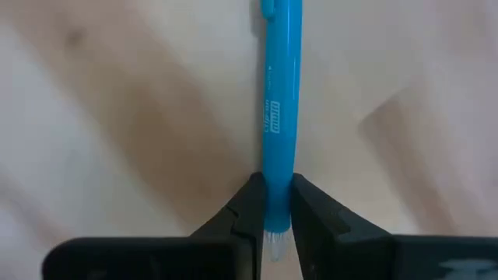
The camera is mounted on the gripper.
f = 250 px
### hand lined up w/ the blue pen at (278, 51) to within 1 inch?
No.

